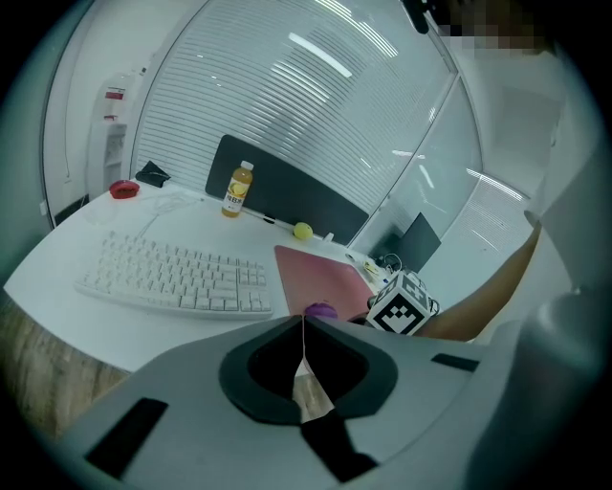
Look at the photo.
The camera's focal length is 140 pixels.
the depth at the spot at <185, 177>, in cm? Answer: About 43.6 cm.
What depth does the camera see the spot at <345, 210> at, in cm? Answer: About 70.5 cm.
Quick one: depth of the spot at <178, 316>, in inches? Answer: About 6.7 in.
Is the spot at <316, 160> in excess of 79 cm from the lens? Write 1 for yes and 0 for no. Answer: 0
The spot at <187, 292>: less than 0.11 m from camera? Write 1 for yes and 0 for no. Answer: 0
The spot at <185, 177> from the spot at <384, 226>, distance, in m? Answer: About 1.126 m.
